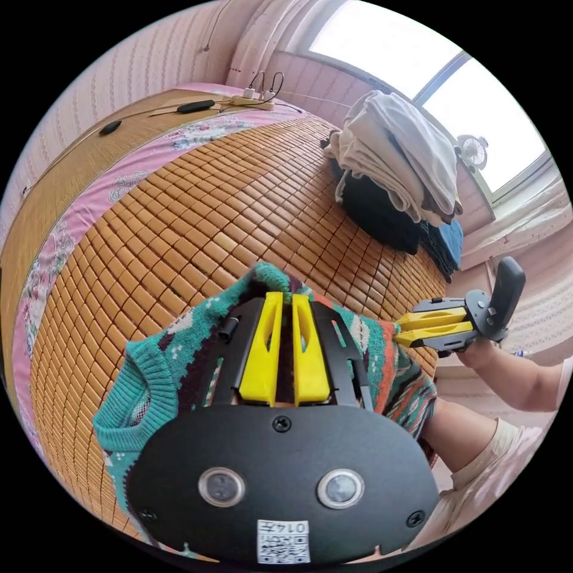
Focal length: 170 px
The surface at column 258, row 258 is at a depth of 9.2 inches.
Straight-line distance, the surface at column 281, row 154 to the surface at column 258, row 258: 10.8 inches.
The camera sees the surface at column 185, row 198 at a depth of 7.9 inches.
